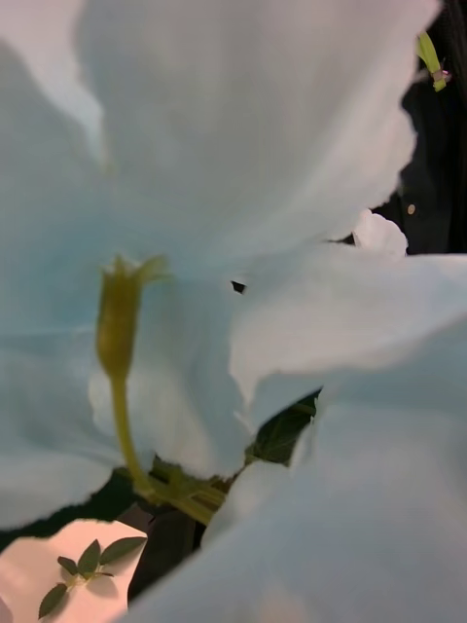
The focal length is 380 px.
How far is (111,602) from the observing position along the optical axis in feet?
1.71

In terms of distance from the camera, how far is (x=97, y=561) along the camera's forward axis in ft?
1.89

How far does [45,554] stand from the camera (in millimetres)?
618

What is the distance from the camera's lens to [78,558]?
1.956 feet

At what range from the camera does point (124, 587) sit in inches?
21.08
